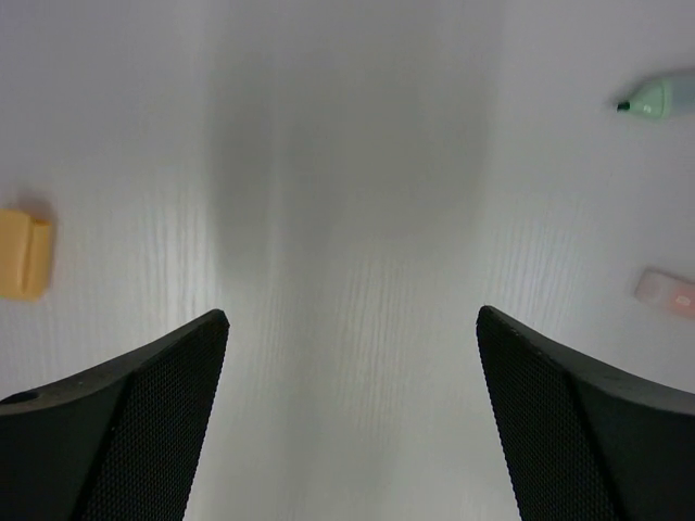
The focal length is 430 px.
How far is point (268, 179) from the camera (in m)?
0.225
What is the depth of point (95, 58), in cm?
19.6
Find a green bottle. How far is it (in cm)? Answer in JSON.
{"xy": [667, 97], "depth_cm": 25.3}
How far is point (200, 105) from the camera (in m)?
0.210
